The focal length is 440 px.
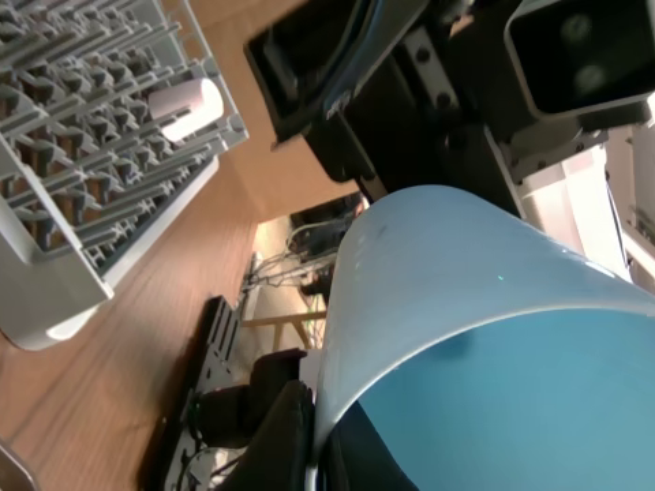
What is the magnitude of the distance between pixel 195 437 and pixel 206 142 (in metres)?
0.420

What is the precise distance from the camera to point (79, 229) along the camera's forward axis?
0.414m

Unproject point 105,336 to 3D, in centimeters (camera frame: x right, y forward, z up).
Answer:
(-22.6, 44.0, -9.2)

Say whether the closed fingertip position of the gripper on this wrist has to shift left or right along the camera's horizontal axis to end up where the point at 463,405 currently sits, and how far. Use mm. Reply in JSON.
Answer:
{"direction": "right", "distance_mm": 40}

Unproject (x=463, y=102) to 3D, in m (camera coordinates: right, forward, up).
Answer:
(0.051, 0.170, 0.054)

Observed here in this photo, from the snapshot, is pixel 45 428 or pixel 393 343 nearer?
pixel 393 343

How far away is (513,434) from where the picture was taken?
10.7 cm

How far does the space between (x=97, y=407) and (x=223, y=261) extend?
371mm

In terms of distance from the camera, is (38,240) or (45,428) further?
(45,428)

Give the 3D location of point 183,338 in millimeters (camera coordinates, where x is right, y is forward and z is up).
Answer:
(-188, 570, -122)

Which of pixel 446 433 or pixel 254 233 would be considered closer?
pixel 446 433

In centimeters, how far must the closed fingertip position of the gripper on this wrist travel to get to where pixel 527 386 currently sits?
5.5

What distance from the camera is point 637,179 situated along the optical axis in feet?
11.491

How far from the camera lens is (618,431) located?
0.092m

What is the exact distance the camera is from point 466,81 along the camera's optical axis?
0.169 meters

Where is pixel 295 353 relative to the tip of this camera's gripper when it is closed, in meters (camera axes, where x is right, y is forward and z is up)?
(-0.031, 0.385, -0.084)

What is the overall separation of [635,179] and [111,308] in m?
4.093

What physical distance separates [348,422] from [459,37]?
0.504 ft

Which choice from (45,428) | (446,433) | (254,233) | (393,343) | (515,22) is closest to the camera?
(393,343)

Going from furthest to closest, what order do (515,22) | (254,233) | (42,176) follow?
1. (254,233)
2. (42,176)
3. (515,22)

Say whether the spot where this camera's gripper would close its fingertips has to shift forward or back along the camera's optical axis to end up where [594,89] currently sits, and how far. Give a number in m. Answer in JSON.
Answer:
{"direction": "forward", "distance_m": 0.060}

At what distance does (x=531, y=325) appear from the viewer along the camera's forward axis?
0.360 feet

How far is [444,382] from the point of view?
0.122m

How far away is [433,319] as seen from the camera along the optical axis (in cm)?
6.2

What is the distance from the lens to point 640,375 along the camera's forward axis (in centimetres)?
8.9

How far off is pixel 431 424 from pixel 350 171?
11.1 cm

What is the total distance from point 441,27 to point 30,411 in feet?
1.280
